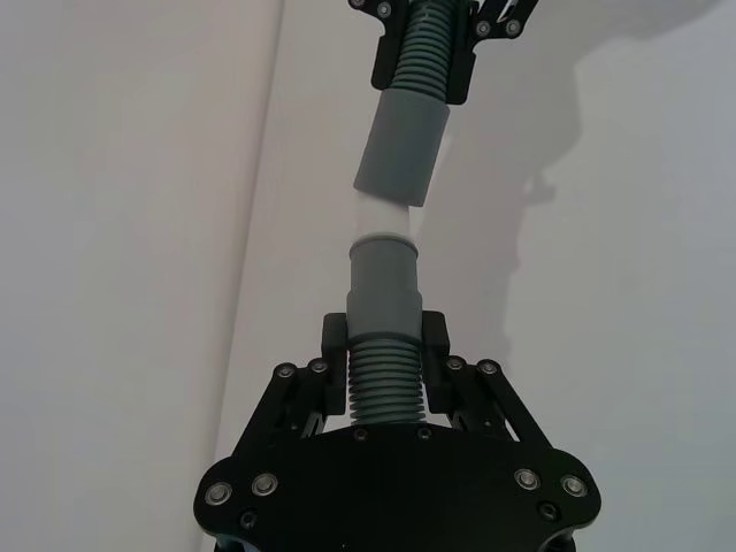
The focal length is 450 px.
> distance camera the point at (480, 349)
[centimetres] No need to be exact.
26 cm
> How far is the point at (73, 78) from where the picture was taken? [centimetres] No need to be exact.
33 cm
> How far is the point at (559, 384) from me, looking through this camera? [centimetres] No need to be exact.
24 cm
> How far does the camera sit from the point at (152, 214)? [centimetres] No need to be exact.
37 cm
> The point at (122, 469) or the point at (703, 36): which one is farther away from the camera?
the point at (122, 469)
